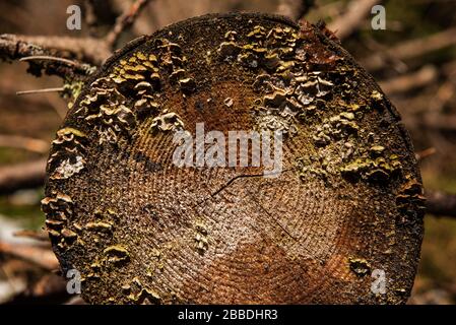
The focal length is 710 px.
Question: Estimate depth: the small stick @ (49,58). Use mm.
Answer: About 617 mm from the camera.

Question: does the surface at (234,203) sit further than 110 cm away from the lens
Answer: No.

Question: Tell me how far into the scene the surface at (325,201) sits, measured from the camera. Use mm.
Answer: It's about 554 mm away.

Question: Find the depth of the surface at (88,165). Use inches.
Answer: It's 21.6 in away.

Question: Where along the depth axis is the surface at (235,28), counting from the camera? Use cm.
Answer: The depth is 54.0 cm.

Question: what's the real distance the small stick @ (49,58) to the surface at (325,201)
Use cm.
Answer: About 27.0 cm, straight-line.

